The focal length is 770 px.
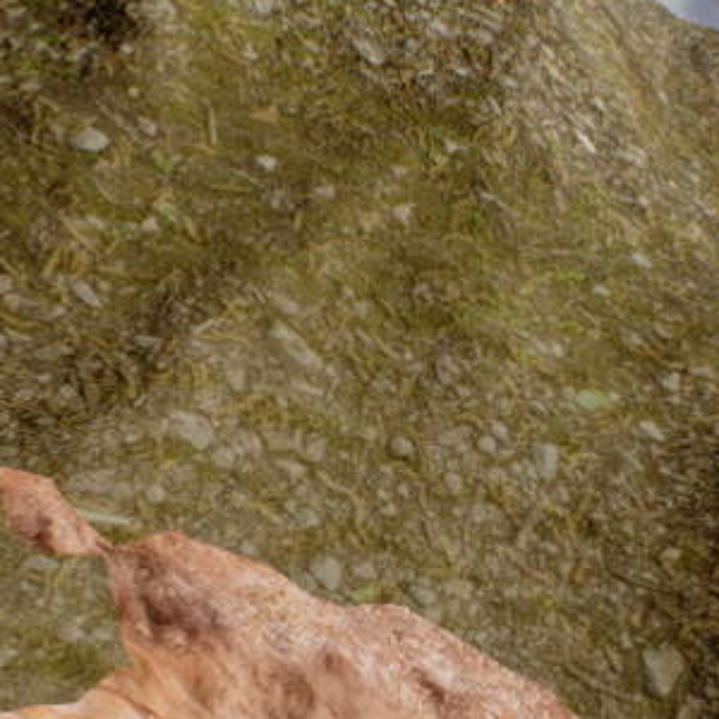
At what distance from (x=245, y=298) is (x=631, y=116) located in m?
30.6

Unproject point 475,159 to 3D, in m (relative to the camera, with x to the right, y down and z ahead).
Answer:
(5.32, -8.76, 35.54)

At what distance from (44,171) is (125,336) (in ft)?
27.6

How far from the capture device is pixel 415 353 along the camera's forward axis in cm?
2706

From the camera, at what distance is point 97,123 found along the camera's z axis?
31024 mm

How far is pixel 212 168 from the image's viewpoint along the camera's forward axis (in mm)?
31376

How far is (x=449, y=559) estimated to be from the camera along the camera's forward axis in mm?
22083

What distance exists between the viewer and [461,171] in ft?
114

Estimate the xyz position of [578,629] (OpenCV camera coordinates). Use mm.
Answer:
(6524, 8028, 21586)

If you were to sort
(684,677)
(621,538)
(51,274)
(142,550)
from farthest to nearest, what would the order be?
(51,274), (621,538), (684,677), (142,550)

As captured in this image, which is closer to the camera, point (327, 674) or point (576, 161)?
point (327, 674)

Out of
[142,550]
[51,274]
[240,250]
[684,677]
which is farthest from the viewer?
[240,250]

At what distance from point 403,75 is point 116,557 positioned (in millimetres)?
28325

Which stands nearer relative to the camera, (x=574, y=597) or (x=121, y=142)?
(x=574, y=597)

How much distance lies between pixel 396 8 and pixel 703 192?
20.2 meters

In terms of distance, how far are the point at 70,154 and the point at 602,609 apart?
962 inches

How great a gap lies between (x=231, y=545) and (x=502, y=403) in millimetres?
10977

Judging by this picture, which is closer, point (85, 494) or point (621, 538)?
point (85, 494)

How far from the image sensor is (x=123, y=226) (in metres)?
28.1

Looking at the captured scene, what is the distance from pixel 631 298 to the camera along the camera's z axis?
109 ft

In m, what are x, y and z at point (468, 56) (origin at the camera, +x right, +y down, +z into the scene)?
(5.66, -15.05, 40.77)

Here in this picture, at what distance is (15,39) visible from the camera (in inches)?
1325

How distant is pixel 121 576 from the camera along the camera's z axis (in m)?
18.8
